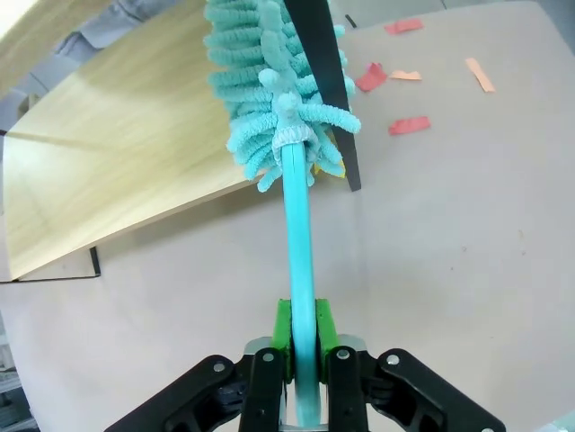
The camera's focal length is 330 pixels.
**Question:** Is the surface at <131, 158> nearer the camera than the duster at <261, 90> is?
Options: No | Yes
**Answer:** No

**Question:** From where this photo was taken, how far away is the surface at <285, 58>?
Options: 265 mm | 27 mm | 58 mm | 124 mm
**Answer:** 124 mm

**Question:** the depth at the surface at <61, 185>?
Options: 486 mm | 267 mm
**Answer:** 267 mm

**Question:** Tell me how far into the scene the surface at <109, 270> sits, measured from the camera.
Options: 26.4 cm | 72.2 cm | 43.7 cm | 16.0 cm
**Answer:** 43.7 cm

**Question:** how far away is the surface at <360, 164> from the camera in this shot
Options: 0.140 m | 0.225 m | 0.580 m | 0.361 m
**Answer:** 0.361 m

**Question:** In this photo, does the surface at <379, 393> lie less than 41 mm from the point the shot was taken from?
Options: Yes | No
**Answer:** No

